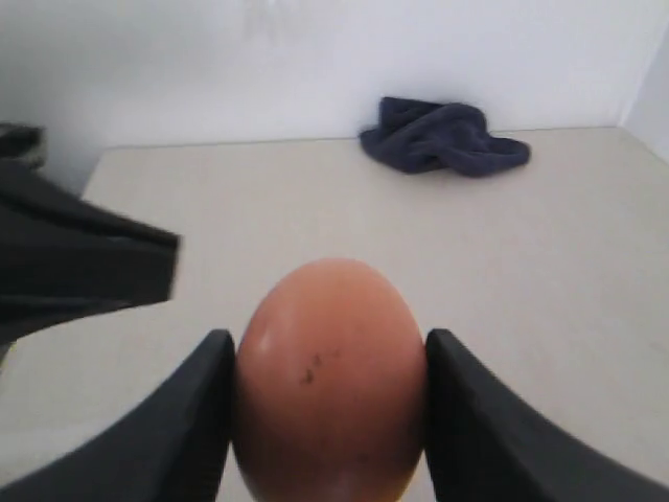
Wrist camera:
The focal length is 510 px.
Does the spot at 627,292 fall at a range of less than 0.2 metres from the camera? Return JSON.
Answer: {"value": false}
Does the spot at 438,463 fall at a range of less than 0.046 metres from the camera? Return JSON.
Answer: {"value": false}
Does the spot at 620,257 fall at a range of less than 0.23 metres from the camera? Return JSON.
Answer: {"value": false}
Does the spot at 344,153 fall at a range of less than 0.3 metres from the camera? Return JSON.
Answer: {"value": false}
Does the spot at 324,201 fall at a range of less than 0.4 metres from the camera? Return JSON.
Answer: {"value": false}
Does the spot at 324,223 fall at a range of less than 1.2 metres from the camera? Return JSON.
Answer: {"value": true}
